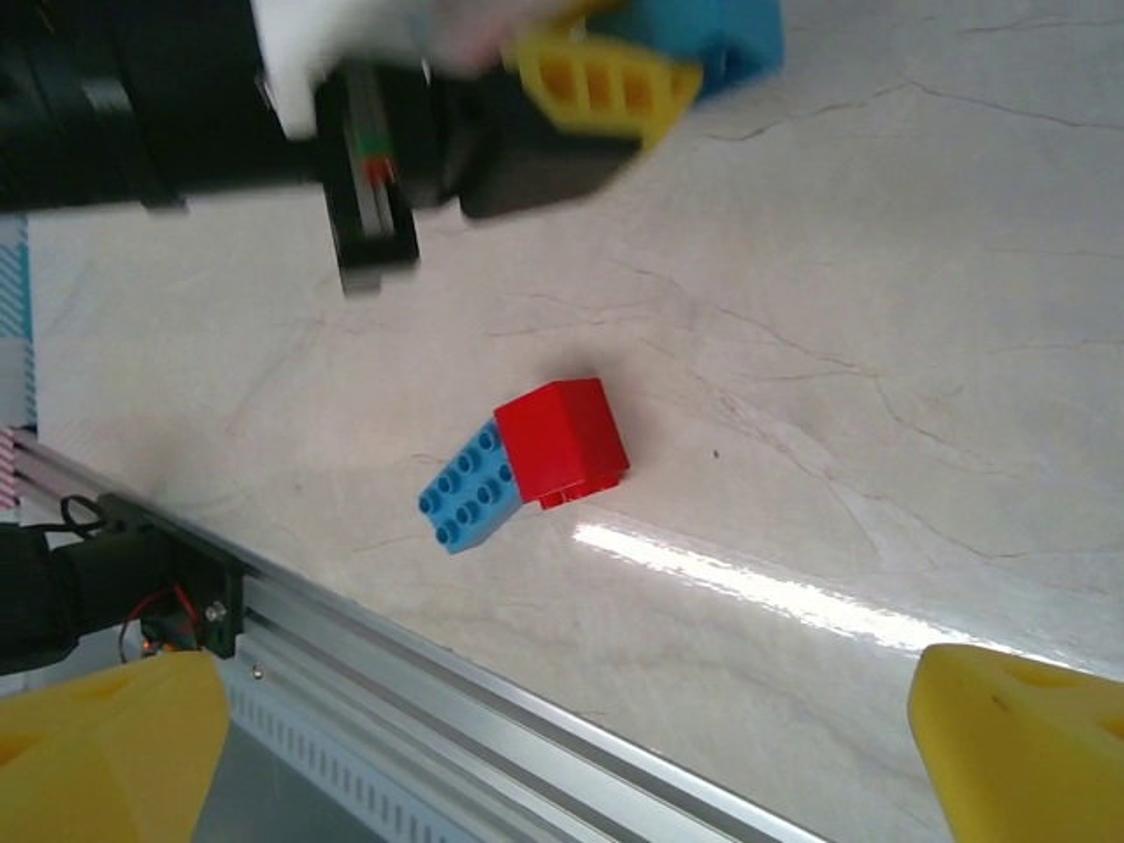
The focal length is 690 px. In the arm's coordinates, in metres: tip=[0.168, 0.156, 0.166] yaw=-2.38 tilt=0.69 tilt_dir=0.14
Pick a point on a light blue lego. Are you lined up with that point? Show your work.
Light blue lego: pixel (469, 499)
Going straight down, the gripper lands at: (837, 497)
Gap right in the image ≈ -0.145 m
Gap up in the image ≈ -0.012 m
Image right, in the arm's axes = (cos(yaw), sin(yaw)) = (cos(-2.38), sin(-2.38)) = (-0.724, -0.690)
Image up, in the arm's axes = (-sin(yaw), cos(yaw)) = (0.690, -0.724)
Move = gap right × image right + gap up × image up = -0.145 × (-0.724, -0.690) + (-0.012) × (0.690, -0.724) = (0.097, 0.109) m
Target = tip + move = (0.168, 0.156) + (0.097, 0.109) = (0.265, 0.265) m
Length of the move = √(0.097² + 0.109²) = 0.146 m
Lined up (within 0.02 m)? 0.146 ≥ 0.02, so no
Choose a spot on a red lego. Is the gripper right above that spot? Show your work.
Red lego: pixel (559, 434)
Going straight down, the gripper lands at: (837, 497)
Gap right in the image ≈ -0.090 m
Gap up in the image ≈ 0.019 m
Image right, in the arm's axes = (cos(yaw), sin(yaw)) = (cos(-2.38), sin(-2.38)) = (-0.724, -0.690)
Image up, in the arm's axes = (-sin(yaw), cos(yaw)) = (0.690, -0.724)
Move = gap right × image right + gap up × image up = -0.090 × (-0.724, -0.690) + 0.019 × (0.690, -0.724) = (0.078, 0.048) m
Target = tip + move = (0.168, 0.156) + (0.078, 0.048) = (0.246, 0.204) m
Length of the move = √(0.078² + 0.048²) = 0.092 m
Lined up (within 0.02 m)? 0.092 ≥ 0.02, so no
